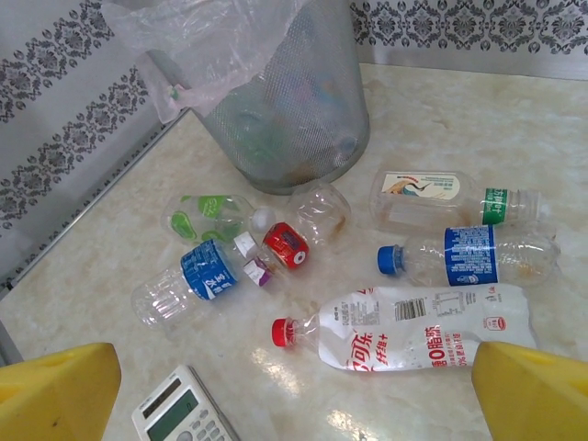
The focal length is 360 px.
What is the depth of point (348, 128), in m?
0.470
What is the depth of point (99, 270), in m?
0.569
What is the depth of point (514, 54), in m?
0.484
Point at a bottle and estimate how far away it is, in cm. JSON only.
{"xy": [515, 253], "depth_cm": 31.1}
